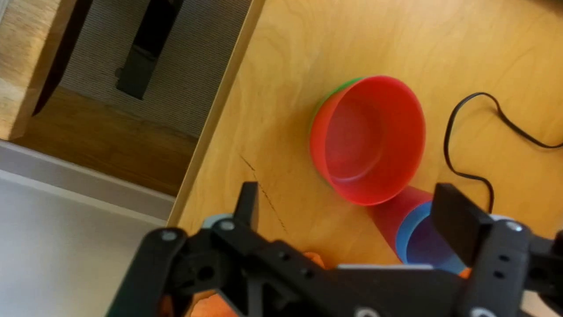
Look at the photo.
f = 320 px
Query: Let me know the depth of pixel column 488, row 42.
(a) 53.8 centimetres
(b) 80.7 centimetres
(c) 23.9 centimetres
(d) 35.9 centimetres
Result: (d)
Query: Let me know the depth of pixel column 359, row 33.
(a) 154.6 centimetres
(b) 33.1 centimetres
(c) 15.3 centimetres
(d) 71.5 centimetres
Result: (b)
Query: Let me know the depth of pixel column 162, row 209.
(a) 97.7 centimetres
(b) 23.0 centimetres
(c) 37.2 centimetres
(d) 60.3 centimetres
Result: (a)
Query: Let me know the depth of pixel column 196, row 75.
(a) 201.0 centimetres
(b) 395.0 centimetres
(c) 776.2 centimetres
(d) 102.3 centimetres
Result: (d)
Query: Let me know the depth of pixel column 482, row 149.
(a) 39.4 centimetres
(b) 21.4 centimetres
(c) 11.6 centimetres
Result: (a)
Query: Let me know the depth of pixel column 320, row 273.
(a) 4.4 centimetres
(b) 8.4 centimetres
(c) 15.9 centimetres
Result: (b)
